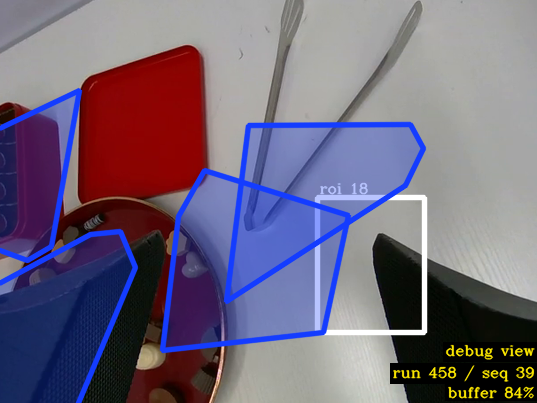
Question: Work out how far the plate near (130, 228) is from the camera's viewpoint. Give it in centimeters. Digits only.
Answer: 41.9

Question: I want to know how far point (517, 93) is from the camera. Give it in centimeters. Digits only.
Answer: 30.9

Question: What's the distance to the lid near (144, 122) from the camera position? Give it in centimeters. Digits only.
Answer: 44.3

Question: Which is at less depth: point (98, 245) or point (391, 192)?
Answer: point (391, 192)

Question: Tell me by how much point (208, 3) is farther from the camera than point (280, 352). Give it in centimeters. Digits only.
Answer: 11.2

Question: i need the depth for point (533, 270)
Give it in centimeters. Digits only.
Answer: 28.0

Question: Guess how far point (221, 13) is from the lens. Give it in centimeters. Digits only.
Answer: 43.7

